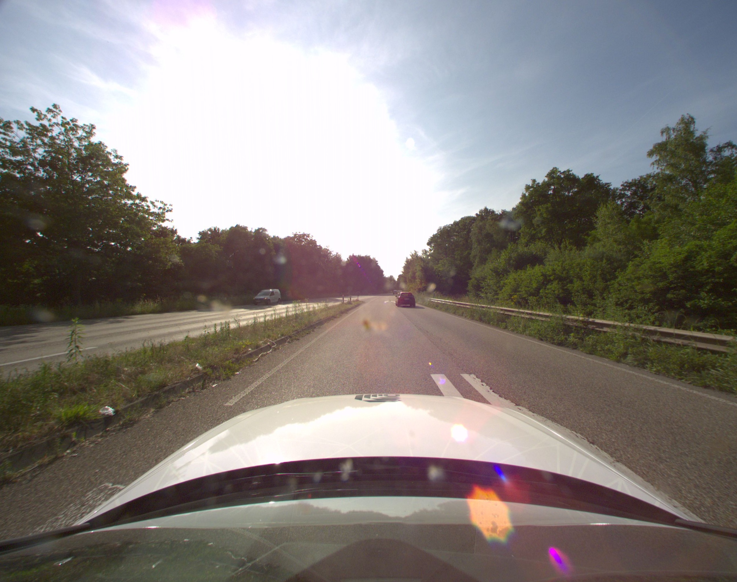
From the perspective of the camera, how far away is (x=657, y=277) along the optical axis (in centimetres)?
1228

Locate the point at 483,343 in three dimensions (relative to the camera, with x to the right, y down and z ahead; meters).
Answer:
(3.34, 1.61, 8.36)

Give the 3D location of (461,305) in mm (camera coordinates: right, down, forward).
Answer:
(5873, 1046, 18533)

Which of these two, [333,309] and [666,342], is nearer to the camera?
[666,342]

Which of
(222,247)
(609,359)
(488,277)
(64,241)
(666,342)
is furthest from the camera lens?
(222,247)

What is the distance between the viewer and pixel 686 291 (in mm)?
11321

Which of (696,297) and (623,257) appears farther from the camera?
(623,257)

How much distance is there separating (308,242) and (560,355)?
5783 centimetres

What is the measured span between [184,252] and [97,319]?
2075cm

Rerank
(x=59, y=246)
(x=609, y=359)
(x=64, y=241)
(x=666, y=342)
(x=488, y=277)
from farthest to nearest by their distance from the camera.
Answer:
1. (x=488, y=277)
2. (x=64, y=241)
3. (x=59, y=246)
4. (x=609, y=359)
5. (x=666, y=342)

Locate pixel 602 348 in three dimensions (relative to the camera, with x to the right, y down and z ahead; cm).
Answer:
(535, 137, 644)

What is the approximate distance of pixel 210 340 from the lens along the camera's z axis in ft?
22.1

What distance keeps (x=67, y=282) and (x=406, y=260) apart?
2512 inches

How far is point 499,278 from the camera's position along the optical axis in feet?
101

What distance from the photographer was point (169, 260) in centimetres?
2435

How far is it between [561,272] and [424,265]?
33090 mm

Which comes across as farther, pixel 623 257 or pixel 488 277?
pixel 488 277

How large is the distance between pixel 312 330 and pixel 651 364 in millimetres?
9485

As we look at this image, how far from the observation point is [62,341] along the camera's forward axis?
894 centimetres

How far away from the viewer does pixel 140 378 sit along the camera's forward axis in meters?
4.19

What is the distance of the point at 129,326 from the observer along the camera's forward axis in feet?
41.7

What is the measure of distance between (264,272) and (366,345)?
151ft

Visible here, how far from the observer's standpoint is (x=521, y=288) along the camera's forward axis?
23780 mm
